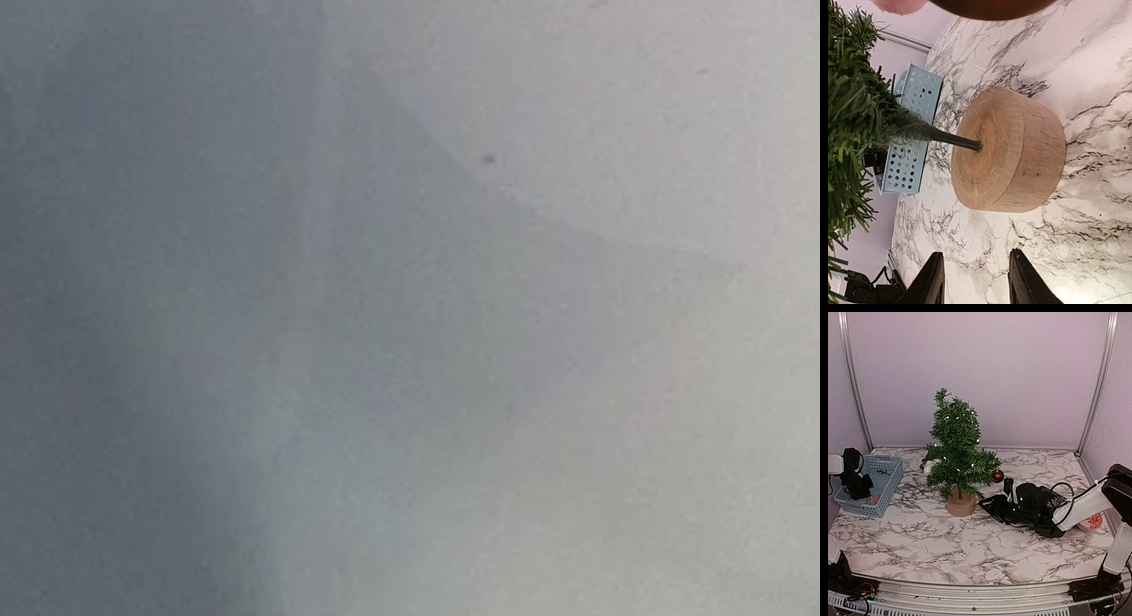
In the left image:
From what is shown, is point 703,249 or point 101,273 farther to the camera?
point 703,249

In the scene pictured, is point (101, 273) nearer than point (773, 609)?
Yes

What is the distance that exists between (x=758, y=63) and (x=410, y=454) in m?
0.07

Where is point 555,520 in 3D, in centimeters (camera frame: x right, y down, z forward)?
(1.8, 2.5, 11.8)

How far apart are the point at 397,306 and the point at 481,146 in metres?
0.02

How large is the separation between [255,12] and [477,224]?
0.110 ft

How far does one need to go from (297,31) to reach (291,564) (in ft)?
0.19

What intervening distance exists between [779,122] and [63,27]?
89 mm

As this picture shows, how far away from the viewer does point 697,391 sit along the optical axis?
0.12 metres

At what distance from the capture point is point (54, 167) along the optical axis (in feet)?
0.31

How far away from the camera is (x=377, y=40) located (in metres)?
0.10

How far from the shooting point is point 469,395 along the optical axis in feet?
0.37

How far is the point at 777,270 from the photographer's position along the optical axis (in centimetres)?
12.6

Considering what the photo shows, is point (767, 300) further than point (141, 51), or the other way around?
point (767, 300)

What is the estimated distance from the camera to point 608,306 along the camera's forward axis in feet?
0.39

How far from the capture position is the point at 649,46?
0.12m

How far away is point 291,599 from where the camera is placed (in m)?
0.11

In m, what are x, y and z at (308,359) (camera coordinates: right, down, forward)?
(-0.011, 0.006, 0.106)

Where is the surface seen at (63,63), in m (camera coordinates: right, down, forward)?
(-0.034, -0.025, 0.094)

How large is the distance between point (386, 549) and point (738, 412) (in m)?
0.05

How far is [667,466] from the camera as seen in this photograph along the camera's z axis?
0.12 m
